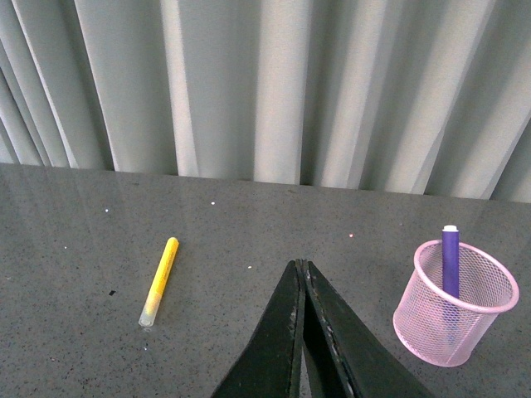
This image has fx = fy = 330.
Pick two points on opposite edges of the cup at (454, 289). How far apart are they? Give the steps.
True size ≈ 12.4 cm
Edge pixels: (405, 346), (486, 254)
Size in pixels = √((486 − 405)² + (346 − 254)²) = 123 px
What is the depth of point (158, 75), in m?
0.558
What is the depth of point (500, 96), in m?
0.521
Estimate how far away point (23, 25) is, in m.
0.460
